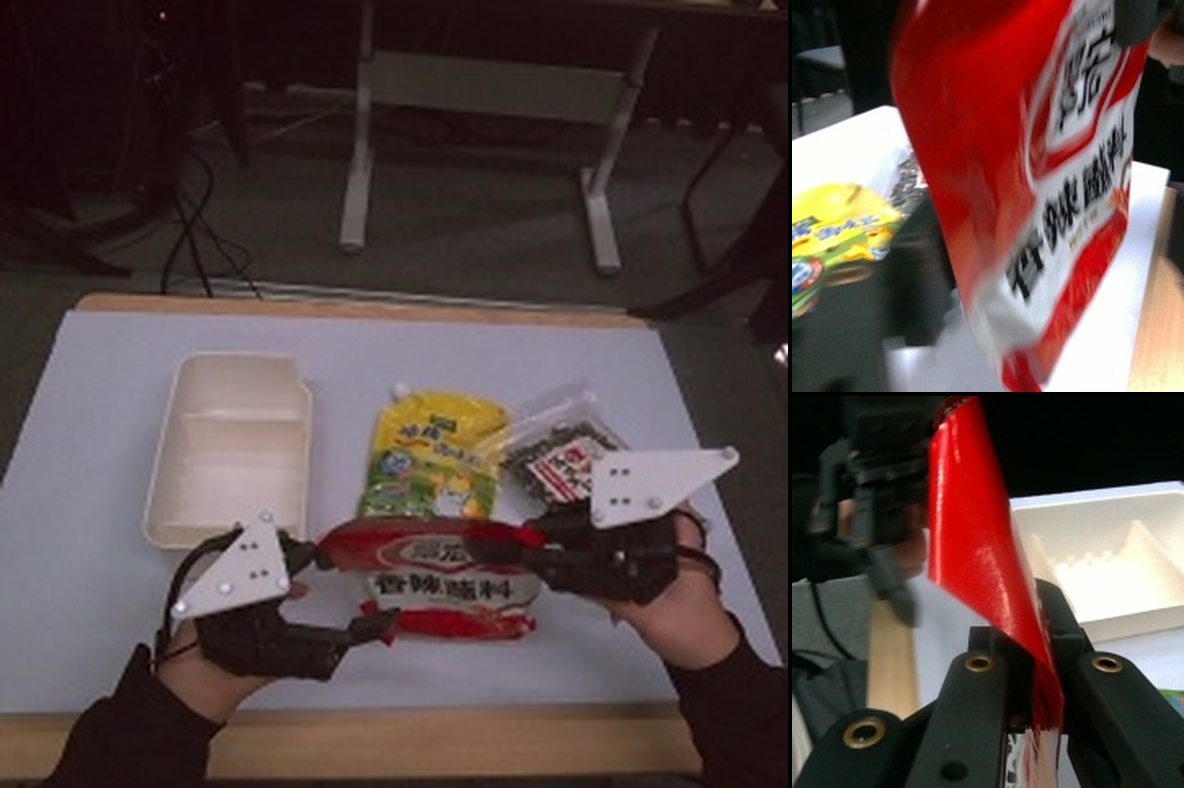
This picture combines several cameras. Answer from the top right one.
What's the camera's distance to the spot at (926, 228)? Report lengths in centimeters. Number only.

7.9

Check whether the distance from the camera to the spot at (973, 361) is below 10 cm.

no

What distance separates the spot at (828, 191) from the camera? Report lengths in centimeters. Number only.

40.3

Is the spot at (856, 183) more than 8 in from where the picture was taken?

yes

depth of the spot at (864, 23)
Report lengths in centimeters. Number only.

122.9

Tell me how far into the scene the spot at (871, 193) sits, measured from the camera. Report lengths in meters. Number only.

0.403

